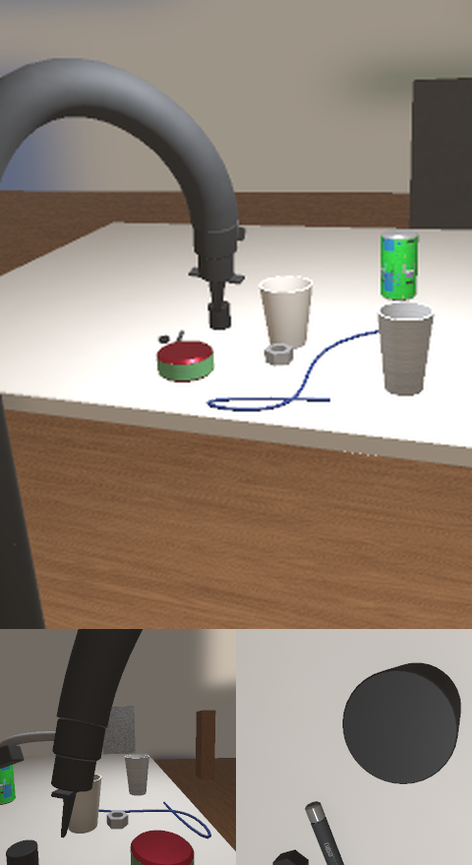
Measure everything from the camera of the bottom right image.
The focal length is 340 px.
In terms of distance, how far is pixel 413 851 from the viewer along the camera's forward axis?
16.8 centimetres

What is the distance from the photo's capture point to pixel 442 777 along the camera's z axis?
6.00 inches

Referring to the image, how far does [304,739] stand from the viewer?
0.554 ft

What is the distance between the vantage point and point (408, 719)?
10.8 centimetres

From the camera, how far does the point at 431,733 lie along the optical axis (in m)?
0.107

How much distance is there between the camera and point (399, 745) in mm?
111

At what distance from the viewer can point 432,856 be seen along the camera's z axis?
166 mm

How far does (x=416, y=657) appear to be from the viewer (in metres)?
0.142
